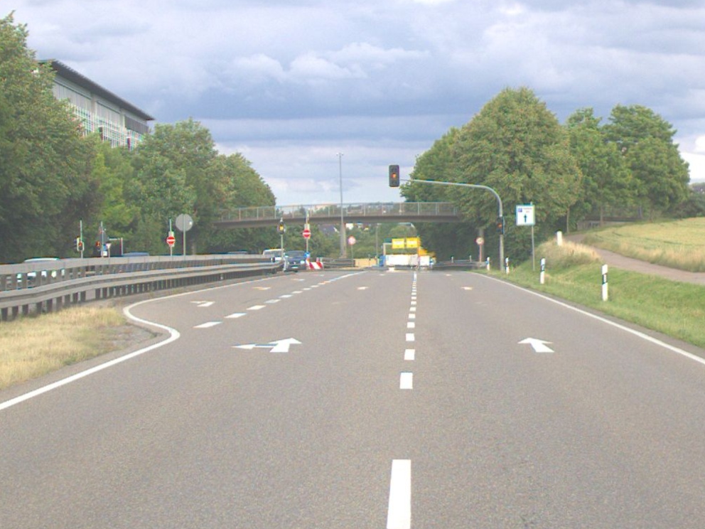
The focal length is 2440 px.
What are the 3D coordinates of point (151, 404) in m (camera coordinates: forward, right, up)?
(21.79, -1.81, -1.25)

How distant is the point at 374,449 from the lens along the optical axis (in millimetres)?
17417

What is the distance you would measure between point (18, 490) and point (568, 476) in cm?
350

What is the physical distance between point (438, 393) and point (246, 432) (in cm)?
492

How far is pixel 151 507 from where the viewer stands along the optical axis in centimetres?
1367

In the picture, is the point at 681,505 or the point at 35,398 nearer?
the point at 681,505

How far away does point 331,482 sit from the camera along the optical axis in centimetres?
1512

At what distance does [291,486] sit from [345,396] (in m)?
8.17

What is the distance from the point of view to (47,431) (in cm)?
1893

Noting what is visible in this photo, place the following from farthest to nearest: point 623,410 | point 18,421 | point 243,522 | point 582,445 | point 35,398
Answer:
1. point 35,398
2. point 623,410
3. point 18,421
4. point 582,445
5. point 243,522

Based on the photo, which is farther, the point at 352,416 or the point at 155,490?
the point at 352,416

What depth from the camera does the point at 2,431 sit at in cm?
1886

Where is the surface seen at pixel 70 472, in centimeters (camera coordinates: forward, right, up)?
(1558, -181, -132)

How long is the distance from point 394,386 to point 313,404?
317 cm

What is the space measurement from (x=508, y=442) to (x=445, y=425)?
65.9 inches

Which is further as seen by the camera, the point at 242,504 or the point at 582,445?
the point at 582,445

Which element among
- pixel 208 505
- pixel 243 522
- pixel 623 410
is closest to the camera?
pixel 243 522

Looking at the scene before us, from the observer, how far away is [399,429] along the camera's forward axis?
1917cm

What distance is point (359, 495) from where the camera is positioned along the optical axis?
46.8ft

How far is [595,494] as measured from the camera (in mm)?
14400

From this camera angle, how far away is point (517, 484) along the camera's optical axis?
1500 centimetres

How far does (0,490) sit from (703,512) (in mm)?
4159

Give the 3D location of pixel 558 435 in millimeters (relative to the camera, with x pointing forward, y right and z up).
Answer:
(18679, 1585, -1303)
